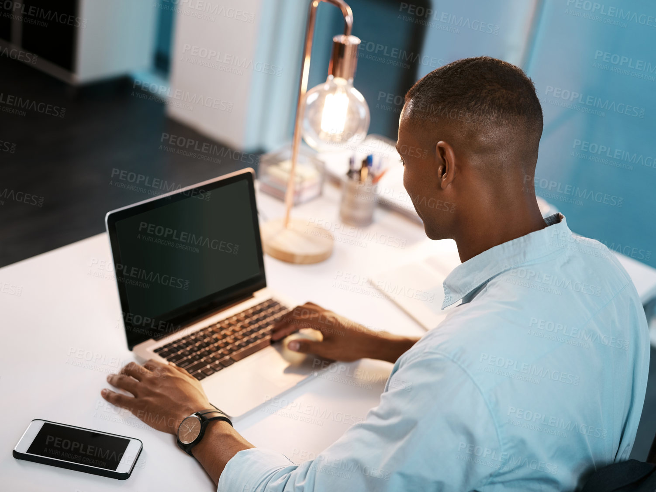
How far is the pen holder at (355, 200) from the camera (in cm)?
214.5
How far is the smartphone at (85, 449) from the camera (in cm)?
125.0
